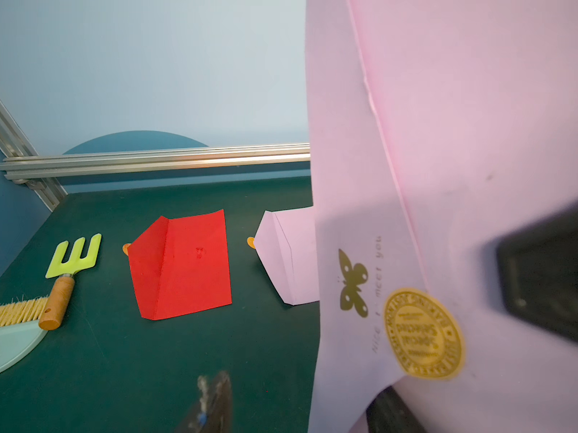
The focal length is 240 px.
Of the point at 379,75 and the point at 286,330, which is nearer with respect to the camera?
the point at 379,75

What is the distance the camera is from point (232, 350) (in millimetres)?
309

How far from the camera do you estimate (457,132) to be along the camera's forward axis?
5.5cm

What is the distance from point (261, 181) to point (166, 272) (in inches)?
11.10

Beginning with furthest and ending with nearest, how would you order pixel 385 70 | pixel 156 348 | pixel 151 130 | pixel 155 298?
pixel 151 130
pixel 155 298
pixel 156 348
pixel 385 70

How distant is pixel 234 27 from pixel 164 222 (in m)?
0.350

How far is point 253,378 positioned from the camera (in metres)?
0.285

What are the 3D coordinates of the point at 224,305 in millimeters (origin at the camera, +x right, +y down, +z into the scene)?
(-95, 125, 355)

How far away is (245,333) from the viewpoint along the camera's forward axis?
32.5 centimetres

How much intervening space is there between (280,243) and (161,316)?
8.24 inches

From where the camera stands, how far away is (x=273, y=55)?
480 mm

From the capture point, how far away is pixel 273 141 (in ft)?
1.891

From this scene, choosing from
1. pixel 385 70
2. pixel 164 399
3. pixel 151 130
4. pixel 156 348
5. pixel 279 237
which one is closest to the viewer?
pixel 385 70

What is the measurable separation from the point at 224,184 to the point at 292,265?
0.276 meters

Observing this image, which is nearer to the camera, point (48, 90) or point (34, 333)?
point (34, 333)

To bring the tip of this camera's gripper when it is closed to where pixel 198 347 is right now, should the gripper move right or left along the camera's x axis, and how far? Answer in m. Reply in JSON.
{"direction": "left", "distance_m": 0.122}

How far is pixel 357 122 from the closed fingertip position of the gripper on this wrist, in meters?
0.086

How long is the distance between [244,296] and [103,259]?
261 millimetres

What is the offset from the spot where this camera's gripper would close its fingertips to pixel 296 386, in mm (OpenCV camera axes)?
(6, 134, 186)

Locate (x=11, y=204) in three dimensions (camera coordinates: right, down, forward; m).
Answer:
(-0.520, -0.020, 0.476)

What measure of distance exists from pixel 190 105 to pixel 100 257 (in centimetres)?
31.4

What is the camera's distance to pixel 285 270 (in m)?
0.396

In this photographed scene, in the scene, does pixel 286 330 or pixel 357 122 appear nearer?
pixel 357 122

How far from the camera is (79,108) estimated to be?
0.486 metres

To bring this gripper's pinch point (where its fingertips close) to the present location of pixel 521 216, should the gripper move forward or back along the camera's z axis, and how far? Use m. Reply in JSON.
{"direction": "back", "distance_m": 0.045}

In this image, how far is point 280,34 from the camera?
18.21 inches

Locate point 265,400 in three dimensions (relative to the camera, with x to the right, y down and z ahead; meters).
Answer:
(-0.027, 0.200, 0.268)
